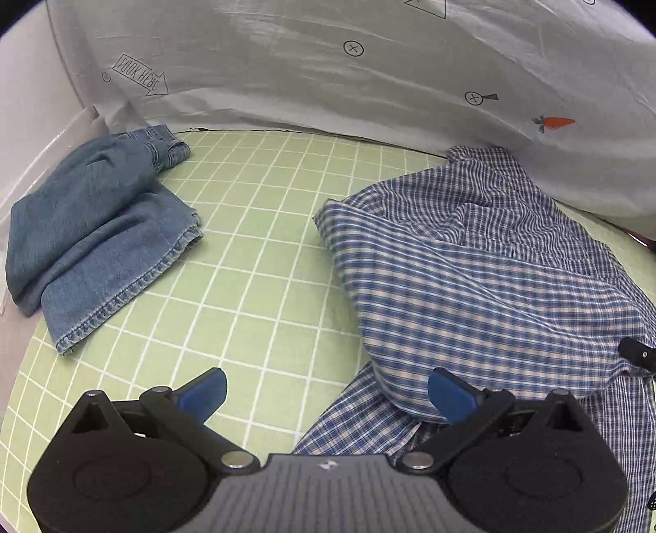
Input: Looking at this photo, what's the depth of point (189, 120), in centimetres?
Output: Looks like 46 cm.
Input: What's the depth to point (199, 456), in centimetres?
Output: Its depth is about 6 cm.
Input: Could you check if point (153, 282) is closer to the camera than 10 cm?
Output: No.
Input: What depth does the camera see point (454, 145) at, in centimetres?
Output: 44 cm, roughly.
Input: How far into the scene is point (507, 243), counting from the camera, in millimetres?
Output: The depth is 344 mm.
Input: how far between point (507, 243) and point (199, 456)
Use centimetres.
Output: It's about 40 cm.
